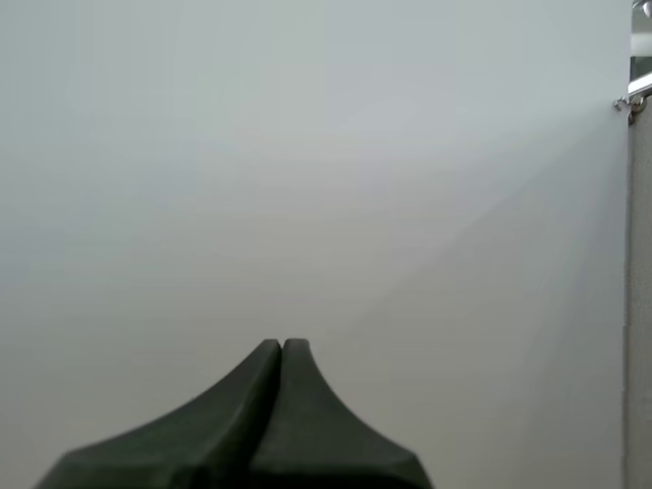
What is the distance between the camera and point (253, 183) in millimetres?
504

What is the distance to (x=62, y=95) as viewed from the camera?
0.49 metres

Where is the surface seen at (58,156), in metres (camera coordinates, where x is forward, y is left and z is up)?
(0.495, 0.342, 0.117)

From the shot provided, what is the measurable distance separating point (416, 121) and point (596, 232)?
283mm

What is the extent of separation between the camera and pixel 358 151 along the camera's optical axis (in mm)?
506

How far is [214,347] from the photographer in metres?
0.51

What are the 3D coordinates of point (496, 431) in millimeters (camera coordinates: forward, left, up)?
(528, -227, -247)

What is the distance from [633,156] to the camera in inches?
20.36

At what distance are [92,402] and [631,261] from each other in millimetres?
740

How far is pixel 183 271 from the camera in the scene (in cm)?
50.8

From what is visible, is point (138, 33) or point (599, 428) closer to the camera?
point (138, 33)

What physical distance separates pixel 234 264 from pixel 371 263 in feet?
0.58

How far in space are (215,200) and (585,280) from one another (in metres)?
0.50

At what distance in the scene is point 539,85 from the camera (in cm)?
51.1

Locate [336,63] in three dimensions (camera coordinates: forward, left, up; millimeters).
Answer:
(499, -10, 235)

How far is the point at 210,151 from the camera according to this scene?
1.640 feet

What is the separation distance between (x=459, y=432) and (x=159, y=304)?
1.421 ft

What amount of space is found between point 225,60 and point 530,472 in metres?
0.68

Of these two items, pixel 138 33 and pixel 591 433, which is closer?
pixel 138 33

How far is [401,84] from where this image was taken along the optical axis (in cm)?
50.3
